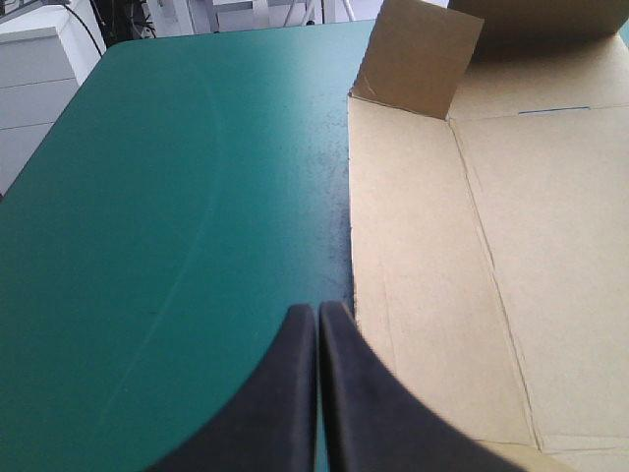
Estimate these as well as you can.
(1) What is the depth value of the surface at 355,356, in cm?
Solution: about 9.0cm
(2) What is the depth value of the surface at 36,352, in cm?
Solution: about 31.8cm
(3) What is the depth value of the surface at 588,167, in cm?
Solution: about 35.1cm
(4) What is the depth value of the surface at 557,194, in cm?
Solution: about 33.9cm
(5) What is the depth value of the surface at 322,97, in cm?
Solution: about 54.9cm
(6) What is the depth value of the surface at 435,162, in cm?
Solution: about 36.2cm
